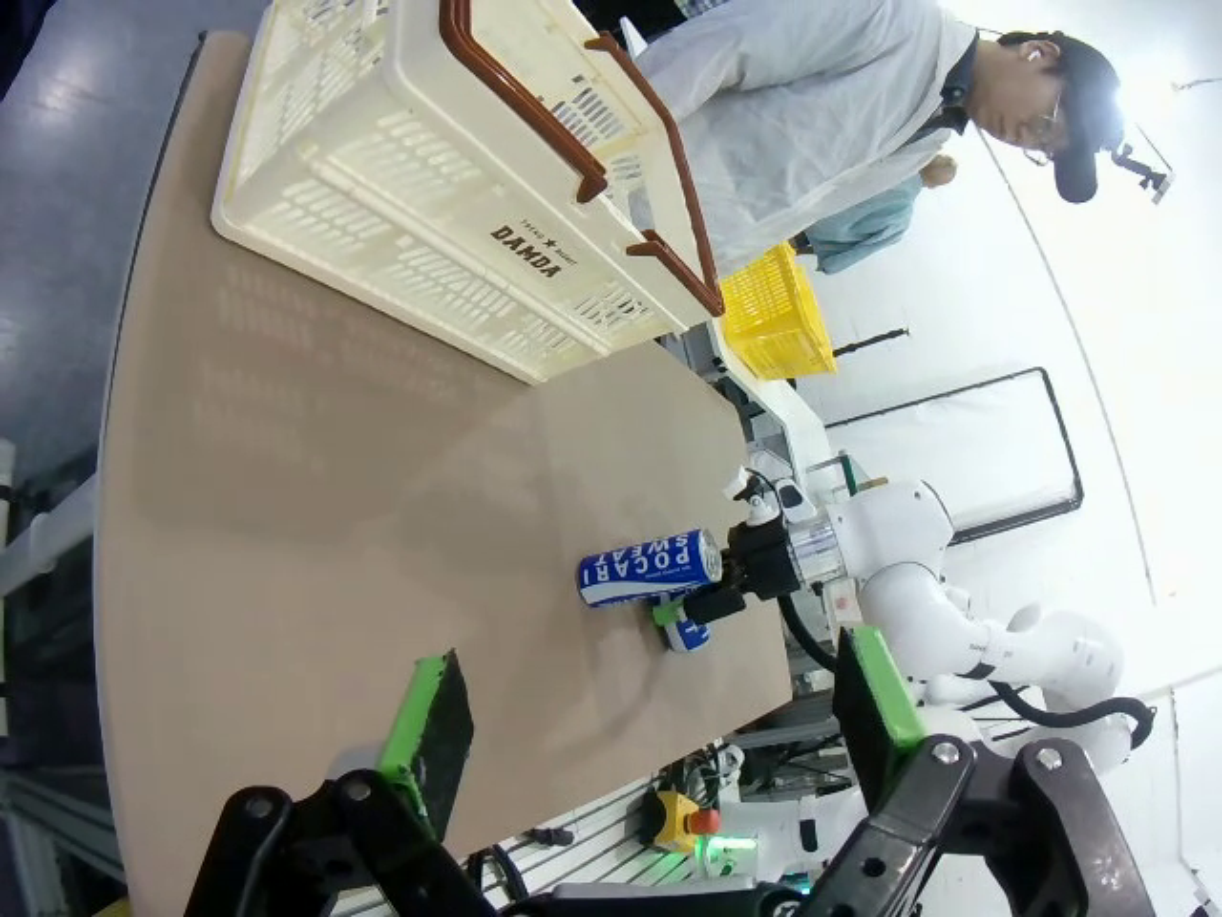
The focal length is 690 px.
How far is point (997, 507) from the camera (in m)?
3.337
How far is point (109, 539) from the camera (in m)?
0.275
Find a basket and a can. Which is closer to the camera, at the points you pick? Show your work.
Basket: at (440, 157), depth ≈ 35.6 cm
Can: at (680, 564), depth ≈ 61.4 cm
Depths: 35.6 < 61.4
Closer: basket
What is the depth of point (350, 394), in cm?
45.8
